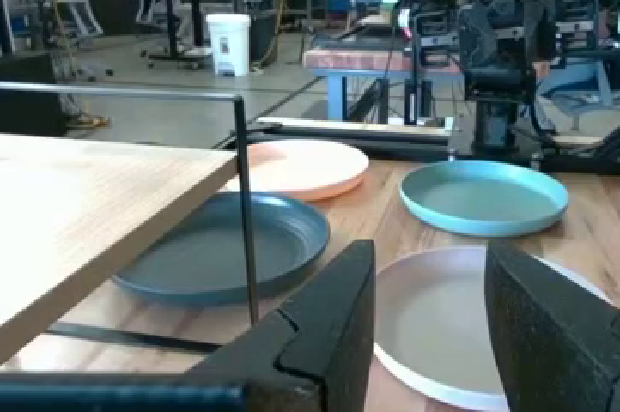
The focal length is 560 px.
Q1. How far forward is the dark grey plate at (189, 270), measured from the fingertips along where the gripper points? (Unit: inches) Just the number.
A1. 13.1

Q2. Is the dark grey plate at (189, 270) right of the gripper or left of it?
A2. left

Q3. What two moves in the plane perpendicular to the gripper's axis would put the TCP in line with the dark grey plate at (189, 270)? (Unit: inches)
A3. 7.3 to the left and 7.7 down

